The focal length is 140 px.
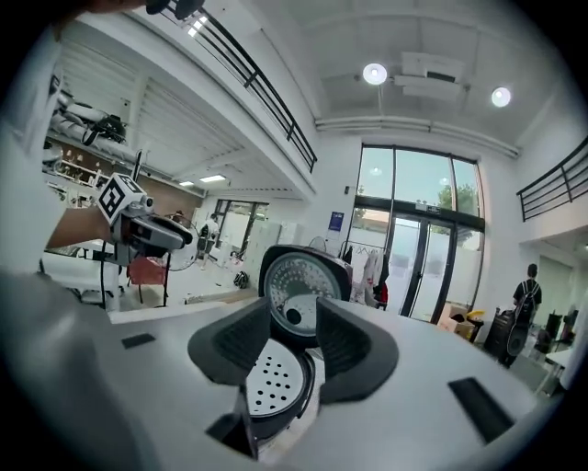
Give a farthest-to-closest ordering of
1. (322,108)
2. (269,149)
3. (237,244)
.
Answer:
1. (237,244)
2. (322,108)
3. (269,149)

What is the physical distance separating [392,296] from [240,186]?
18.138 ft

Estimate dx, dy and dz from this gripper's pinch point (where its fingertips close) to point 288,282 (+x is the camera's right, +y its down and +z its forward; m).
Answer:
(-0.008, 0.091, 0.270)

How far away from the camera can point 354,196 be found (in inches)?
125.20

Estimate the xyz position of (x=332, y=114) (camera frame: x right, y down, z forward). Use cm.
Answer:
(122.7, -381.6, 366.2)

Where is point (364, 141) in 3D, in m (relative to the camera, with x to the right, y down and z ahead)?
(2.051, -2.658, 3.414)

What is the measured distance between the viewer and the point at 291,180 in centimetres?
266.8

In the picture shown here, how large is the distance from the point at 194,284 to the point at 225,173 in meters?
3.03

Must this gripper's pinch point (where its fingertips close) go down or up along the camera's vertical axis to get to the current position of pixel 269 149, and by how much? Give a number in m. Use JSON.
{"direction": "up", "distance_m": 1.331}

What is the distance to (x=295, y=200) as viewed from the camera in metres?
3.85

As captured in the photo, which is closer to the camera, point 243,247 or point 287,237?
point 287,237

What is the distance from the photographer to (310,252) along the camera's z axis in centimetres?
34.0

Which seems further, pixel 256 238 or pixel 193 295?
pixel 256 238

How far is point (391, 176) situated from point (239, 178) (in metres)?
4.23

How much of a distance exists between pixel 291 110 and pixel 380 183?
280.2 cm

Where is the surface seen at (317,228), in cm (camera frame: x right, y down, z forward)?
(56.7, -7.7, 339.5)

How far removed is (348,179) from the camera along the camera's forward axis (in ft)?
10.84

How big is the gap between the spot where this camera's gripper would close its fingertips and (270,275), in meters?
0.31

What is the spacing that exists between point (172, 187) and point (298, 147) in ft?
17.40

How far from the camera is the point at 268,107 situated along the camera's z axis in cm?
195.4

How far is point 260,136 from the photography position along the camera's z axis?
5.743 feet

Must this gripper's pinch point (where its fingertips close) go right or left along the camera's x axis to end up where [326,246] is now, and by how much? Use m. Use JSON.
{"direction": "right", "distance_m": 0.762}

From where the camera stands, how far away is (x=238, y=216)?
5163 mm

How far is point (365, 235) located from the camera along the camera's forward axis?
3.10 meters

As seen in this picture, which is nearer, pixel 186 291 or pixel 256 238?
pixel 186 291

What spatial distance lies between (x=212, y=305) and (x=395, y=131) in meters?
4.97

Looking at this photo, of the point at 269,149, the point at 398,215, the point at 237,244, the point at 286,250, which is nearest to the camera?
the point at 286,250
